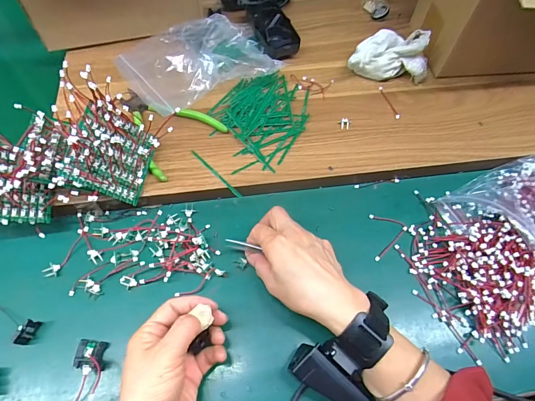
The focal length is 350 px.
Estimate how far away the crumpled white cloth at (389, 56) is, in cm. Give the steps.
Endpoints: (347, 61), (427, 61)
Actual span ≈ 10.9 cm
Apparent span = 427 − 347 = 80 px
Distance = focal length × actual span / apparent span = 350 × 10.9 / 80 = 47.7 cm
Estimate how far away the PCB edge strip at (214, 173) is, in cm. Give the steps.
Endpoints: (192, 150), (239, 197)
Actual span ≈ 7.8 cm
Apparent span = √((239 − 192)² + (197 − 150)²) = 66 px
Distance = focal length × actual span / apparent span = 350 × 7.8 / 66 = 41.4 cm
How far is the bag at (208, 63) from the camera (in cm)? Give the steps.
Endpoints: (114, 61), (281, 64)
Actual span ≈ 22.5 cm
Apparent span = √((281 − 114)² + (64 − 61)²) = 167 px
Distance = focal length × actual span / apparent span = 350 × 22.5 / 167 = 47.2 cm
